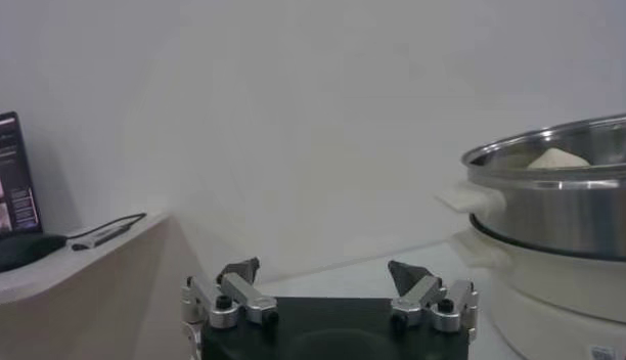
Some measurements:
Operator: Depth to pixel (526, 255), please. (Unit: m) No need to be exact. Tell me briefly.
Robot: In camera coordinates, pixel (526, 255) has a depth of 0.31 metres.
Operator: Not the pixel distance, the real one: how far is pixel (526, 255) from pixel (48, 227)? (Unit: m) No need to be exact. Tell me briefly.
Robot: Between pixel (526, 255) and pixel (48, 227), the distance is 0.89 metres.
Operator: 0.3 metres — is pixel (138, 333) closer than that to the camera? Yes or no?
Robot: No
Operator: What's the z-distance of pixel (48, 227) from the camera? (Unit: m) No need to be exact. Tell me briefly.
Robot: From the lens, pixel (48, 227) is about 0.73 metres away.
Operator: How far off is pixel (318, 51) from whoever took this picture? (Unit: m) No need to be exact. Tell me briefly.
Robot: From the lens, pixel (318, 51) is about 0.66 metres away.
